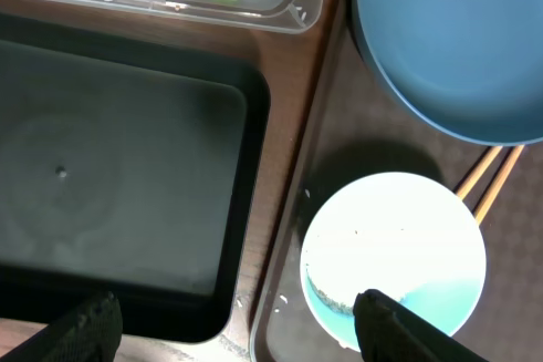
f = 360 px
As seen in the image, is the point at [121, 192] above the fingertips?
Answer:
Yes
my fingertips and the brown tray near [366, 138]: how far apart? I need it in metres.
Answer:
Approx. 0.219 m
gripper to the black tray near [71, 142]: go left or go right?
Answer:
Left
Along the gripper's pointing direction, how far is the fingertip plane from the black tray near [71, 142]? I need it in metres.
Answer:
Approx. 0.177 m
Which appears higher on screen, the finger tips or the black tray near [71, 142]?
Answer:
The black tray near [71, 142]
